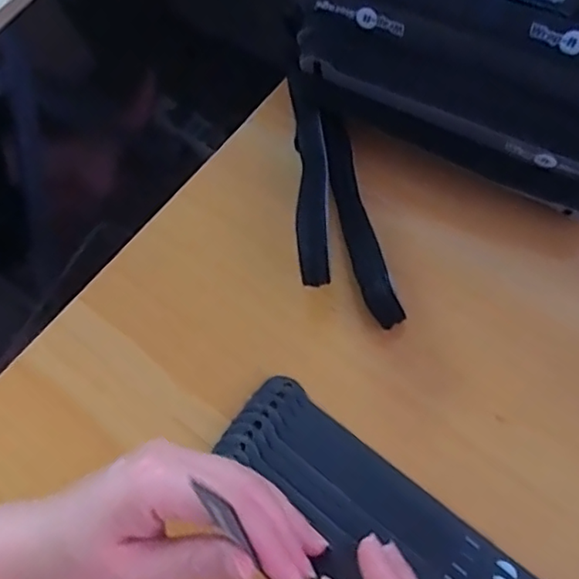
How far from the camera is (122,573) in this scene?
24.8 cm

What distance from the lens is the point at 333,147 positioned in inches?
16.01

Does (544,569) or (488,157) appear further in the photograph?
(488,157)

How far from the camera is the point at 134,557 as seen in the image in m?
0.246

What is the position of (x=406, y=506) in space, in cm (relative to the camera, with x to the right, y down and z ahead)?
(6.3, 11.6, 32.3)

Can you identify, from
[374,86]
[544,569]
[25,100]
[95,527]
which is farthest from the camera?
[25,100]

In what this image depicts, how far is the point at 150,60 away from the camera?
43.33 inches

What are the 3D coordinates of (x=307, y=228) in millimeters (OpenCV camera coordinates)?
(11, -36, 354)

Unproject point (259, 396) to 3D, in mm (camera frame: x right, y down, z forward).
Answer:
(-17, 62, 349)

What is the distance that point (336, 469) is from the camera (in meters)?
0.333

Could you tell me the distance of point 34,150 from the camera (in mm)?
815

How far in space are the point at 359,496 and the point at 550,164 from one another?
0.228m

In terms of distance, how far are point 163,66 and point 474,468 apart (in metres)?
0.995

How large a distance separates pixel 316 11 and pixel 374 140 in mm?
92

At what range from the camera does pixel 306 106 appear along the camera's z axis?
419 mm

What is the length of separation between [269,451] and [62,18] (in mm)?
892

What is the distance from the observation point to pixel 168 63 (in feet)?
3.670

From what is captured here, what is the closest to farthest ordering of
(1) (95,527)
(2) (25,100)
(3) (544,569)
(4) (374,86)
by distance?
(1) (95,527) → (3) (544,569) → (4) (374,86) → (2) (25,100)

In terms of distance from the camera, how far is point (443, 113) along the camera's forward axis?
14.75 inches

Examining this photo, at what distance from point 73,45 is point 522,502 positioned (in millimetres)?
987

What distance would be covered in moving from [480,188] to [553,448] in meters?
0.176

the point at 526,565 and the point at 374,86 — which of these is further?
the point at 374,86

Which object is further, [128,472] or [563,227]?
[563,227]
